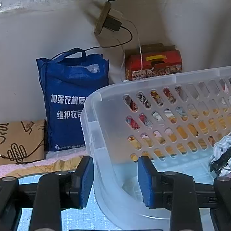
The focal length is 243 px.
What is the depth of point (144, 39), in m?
1.04
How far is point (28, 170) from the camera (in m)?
0.73
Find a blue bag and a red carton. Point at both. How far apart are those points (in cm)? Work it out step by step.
Blue bag: at (69, 102), depth ≈ 86.7 cm
Red carton: at (154, 63), depth ≈ 105.5 cm
Offset in the image plane ≈ 38.0 cm
Depth offset = 105.5 - 86.7 = 18.8 cm
Distance = sqrt(offset in the image plane^2 + depth offset^2) = sqrt(38.0^2 + 18.8^2) = 42.4 cm
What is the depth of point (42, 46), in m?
0.90
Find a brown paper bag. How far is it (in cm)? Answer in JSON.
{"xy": [8, 140], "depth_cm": 90.4}
